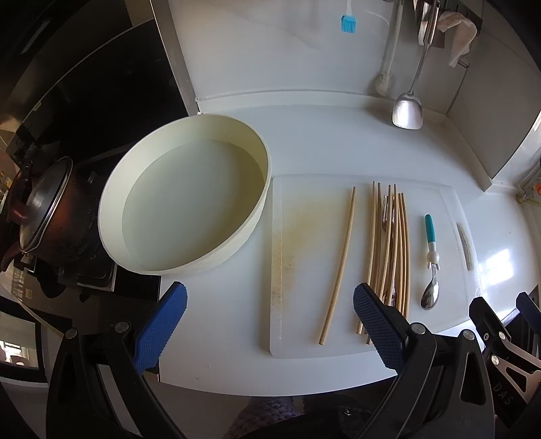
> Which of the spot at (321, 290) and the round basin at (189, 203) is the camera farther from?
round basin at (189, 203)
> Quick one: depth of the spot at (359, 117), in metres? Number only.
0.428
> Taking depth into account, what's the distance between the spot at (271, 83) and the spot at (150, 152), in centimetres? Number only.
31.7
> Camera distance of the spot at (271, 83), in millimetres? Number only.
414
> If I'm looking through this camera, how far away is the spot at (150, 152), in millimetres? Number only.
344
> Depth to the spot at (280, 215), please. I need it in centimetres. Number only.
30.7
